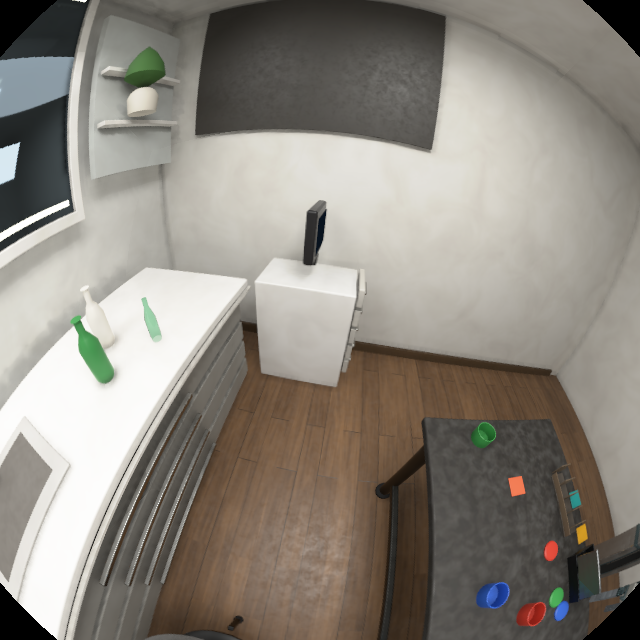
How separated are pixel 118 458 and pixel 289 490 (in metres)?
1.038

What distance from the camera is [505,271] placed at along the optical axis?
165.9 centimetres

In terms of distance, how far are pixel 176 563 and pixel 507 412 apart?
2806 mm

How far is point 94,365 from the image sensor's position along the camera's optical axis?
2.169ft

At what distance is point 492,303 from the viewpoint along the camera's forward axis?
1849mm

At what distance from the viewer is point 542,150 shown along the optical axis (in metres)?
1.014

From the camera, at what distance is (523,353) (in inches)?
82.34

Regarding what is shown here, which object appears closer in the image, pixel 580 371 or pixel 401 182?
pixel 401 182

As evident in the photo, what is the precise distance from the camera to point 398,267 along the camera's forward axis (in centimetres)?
183.1

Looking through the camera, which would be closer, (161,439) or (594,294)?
(161,439)

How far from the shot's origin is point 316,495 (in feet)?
4.067

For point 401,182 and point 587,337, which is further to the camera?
point 587,337

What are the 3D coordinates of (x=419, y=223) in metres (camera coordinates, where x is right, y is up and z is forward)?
(0.715, 0.694, 1.604)

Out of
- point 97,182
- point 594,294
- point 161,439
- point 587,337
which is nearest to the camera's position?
point 161,439

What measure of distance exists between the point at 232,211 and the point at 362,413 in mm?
1849

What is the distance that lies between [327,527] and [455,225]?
2156mm

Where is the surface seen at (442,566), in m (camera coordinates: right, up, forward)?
(0.356, -0.717, 0.404)

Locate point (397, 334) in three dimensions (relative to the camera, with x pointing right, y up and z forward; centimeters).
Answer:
(70.7, -13.2, 219.8)

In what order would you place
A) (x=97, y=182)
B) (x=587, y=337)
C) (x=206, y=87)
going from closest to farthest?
(x=97, y=182) → (x=206, y=87) → (x=587, y=337)

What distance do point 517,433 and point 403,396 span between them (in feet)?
3.825

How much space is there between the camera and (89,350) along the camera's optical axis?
0.629 meters

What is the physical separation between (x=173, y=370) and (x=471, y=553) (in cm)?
125.1

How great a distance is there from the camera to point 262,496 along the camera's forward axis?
1.195 metres
